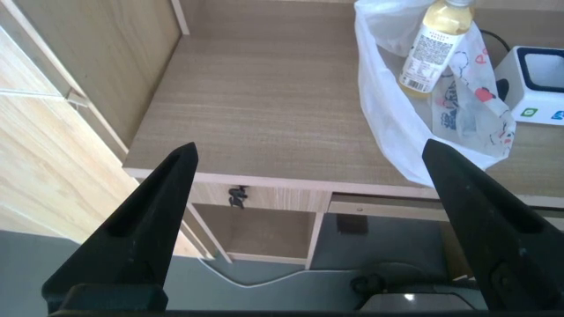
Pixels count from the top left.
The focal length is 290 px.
Input: Point (320, 40) or point (263, 253), which one's closer? Tell me briefly.
Output: Point (320, 40) is in front.
Input: Tell me the distance from the camera to point (322, 92). Report lengths in cm. Round it. Tell me briefly.
Output: Somewhere near 51 cm.
Input: What's the z-distance of point (280, 214) from the camera, in cm? Round it. Tell me briefly.
Output: It's 102 cm away.
